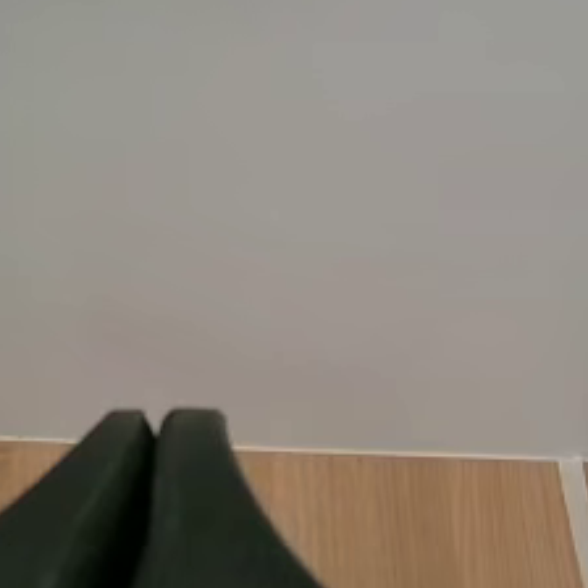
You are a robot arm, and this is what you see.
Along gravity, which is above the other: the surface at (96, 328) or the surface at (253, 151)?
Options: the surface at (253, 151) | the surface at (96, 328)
the surface at (253, 151)
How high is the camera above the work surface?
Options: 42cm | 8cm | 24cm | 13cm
42cm
